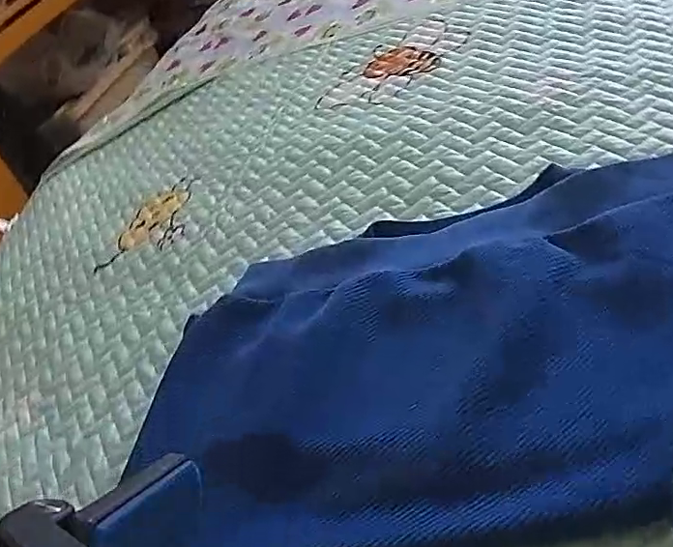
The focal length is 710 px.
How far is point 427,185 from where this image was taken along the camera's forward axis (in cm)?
56.3

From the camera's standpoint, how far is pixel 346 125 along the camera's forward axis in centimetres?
70.4

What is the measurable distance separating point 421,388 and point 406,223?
0.544 feet

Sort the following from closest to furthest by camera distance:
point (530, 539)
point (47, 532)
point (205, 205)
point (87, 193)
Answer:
point (47, 532) < point (530, 539) < point (205, 205) < point (87, 193)

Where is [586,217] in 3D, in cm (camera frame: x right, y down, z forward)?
(15.3, -3.5, 42.8)

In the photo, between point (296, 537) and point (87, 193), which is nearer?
point (296, 537)

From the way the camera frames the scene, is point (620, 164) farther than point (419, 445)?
Yes

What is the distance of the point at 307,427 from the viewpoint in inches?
15.48

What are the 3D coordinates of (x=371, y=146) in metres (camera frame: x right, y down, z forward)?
(0.031, -0.115, 0.650)

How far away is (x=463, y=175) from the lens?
21.66 inches

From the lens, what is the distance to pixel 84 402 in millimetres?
554

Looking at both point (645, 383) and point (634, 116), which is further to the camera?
point (634, 116)

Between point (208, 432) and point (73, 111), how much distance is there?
1864 mm

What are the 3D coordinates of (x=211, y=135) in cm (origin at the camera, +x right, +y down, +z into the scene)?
(-15.3, -16.5, 85.6)

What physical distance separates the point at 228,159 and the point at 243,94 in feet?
0.622

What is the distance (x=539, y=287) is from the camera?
396 mm

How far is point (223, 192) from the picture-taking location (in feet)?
2.348

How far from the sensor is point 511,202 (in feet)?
1.613

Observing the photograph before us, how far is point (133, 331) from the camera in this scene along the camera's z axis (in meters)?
0.600

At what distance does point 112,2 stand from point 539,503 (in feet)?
7.667

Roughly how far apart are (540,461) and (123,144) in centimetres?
81.8

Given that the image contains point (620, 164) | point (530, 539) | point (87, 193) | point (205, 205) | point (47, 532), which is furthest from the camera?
point (87, 193)

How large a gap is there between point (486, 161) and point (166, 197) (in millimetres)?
372
